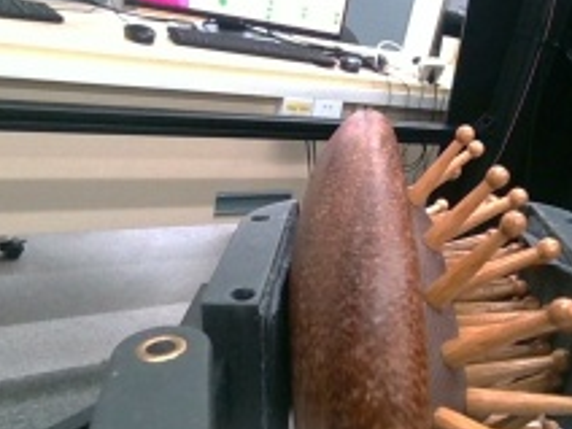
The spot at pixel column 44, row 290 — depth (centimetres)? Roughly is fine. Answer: 173 cm
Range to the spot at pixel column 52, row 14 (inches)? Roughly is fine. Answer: 54 in
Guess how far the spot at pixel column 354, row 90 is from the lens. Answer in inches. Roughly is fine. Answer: 59 in
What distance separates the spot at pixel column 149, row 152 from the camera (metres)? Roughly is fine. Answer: 1.39 m
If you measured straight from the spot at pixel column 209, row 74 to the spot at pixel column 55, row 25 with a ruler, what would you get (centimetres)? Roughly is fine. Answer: 35 cm
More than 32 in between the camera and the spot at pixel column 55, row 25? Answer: Yes
